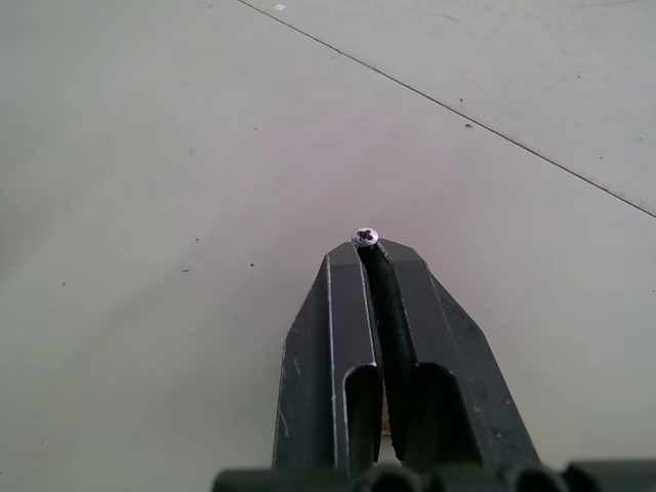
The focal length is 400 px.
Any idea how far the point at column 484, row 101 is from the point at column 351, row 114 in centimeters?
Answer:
5.7
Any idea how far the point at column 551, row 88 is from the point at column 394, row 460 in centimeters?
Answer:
16.8
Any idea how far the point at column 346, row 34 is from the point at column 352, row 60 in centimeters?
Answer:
2.2
